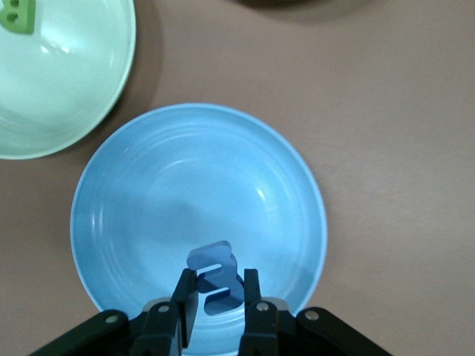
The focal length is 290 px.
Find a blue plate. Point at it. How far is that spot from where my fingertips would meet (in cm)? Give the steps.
Where the fingertips would meet: pixel (220, 283), depth ~ 16.4 cm
Blue plate: pixel (194, 176), depth ~ 24.2 cm
Ahead = object depth - fingertip depth = 24.2 - 16.4 = 7.8 cm
Right of the fingertips ~ -2.7 cm
Down from the fingertips ~ -6.2 cm
Distance = sqrt(ahead**2 + right**2 + down**2) = sqrt(7.8**2 + (-2.7)**2 + (-6.2)**2) = 10.3 cm
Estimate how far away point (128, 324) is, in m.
0.111
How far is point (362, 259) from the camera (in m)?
0.242
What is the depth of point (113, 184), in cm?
24.1
